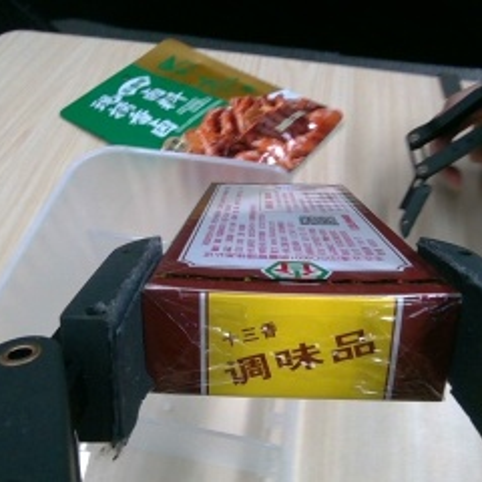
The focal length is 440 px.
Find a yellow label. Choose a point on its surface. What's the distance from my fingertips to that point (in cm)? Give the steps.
Where the fingertips would meet: pixel (288, 270), depth: about 11.4 cm
Yellow label: pixel (296, 346), depth: about 8.0 cm
Forward = object depth - fingertip depth = 8.0 - 11.4 = -3.4 cm
Right of the fingertips: about -0.1 cm
Down from the fingertips: about 1.2 cm
Total distance = sqrt(forward^2 + right^2 + down^2) = sqrt((-3.4)^2 + (-0.1)^2 + 1.2^2) = 3.6 cm
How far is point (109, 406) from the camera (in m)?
0.071
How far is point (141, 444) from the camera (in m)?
0.236
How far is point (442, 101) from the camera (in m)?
0.448
